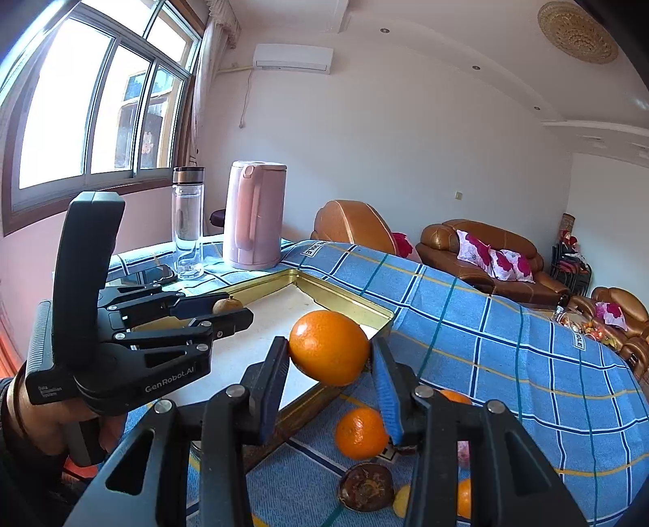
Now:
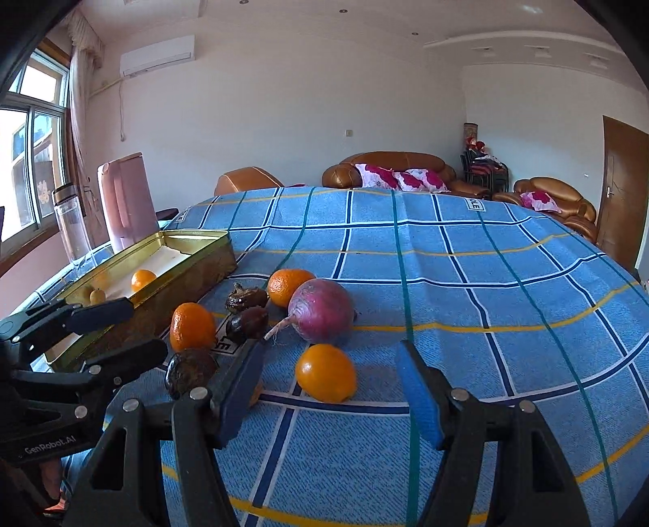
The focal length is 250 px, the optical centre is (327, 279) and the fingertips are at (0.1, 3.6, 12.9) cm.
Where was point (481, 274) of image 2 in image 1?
[568, 418]
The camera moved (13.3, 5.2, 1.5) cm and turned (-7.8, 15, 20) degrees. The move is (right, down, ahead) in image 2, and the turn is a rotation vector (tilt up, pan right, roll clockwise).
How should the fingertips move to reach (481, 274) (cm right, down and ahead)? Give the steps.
In image 1: (568, 418)
Lens distortion: too large to triangulate
Depth by eye: about 26.8 cm
Right of the camera: about 19.1 cm
Down from the camera: about -0.6 cm
Offset = (right, down, depth) - fingertips = (19.1, -0.6, 26.8) - (0.1, 3.6, 12.9) = (19.0, -4.2, 13.9) cm
Would closing now pinch that exact spot? no
